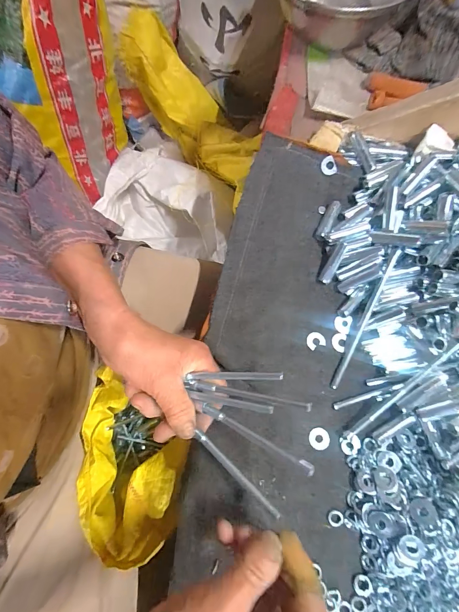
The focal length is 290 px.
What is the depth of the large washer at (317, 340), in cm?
29.1
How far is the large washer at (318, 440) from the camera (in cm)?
27.7
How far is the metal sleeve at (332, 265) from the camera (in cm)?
29.6
